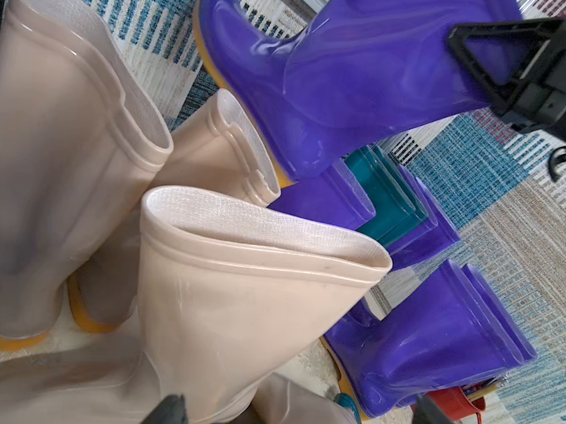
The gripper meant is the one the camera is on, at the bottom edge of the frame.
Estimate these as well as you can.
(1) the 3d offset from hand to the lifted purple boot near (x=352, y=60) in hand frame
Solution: 5.1 centimeters right, 9.3 centimeters up, 28.5 centimeters forward.
